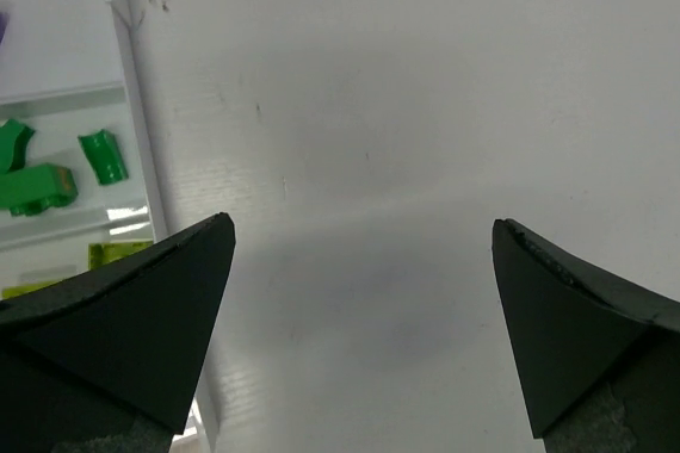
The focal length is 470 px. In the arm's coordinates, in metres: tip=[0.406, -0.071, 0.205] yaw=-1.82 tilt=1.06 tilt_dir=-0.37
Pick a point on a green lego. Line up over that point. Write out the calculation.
Green lego: pixel (32, 190)
Going straight down, the gripper lands at: (314, 238)
Error right in the image ≈ -0.165 m
Error up in the image ≈ 0.022 m
Image right, in the arm's axes = (cos(yaw), sin(yaw)) = (cos(-1.82), sin(-1.82)) = (-0.247, -0.969)
Image up, in the arm's axes = (-sin(yaw), cos(yaw)) = (0.969, -0.247)
Move = error right × image right + error up × image up = -0.165 × (-0.247, -0.969) + 0.022 × (0.969, -0.247) = (0.062, 0.154) m
Goal = tip + move = (0.406, -0.071) + (0.062, 0.154) = (0.468, 0.083) m
Distance to move = √(0.062² + 0.154²) = 0.166 m
Lined up before moving (within 0.02 m)? 0.166 ≥ 0.02, so no
